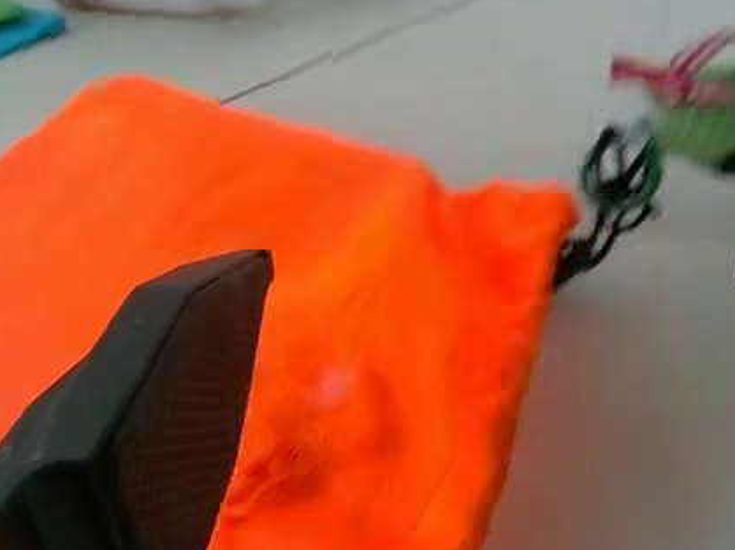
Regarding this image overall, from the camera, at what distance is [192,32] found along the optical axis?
0.386 m

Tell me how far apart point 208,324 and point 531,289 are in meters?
0.093

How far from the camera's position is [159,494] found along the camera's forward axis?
69 millimetres

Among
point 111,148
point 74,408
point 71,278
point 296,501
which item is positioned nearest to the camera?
point 74,408

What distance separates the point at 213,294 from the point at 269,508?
58mm

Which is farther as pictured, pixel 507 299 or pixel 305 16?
pixel 305 16

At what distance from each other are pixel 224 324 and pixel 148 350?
0.017 m

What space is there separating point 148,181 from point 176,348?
0.144m

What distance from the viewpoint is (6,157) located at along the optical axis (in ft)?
0.763

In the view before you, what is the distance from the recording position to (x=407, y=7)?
0.401 meters

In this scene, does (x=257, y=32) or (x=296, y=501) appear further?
(x=257, y=32)

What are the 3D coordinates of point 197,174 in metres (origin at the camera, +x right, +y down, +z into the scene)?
(-0.049, -0.029, 0.208)

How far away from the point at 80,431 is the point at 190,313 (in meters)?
0.018

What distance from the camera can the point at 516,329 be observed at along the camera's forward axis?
0.148 m

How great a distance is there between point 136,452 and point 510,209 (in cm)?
12.9

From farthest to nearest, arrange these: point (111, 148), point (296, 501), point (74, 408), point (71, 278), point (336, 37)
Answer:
point (336, 37)
point (111, 148)
point (71, 278)
point (296, 501)
point (74, 408)

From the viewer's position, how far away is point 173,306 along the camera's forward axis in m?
0.076

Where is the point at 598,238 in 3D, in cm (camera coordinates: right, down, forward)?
(6.5, -1.0, 18.9)

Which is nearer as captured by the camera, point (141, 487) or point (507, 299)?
point (141, 487)

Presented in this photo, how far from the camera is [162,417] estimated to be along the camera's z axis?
0.070m

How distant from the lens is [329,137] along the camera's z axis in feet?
0.745

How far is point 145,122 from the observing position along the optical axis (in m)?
0.237

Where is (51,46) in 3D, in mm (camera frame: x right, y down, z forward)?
(-168, -122, 381)
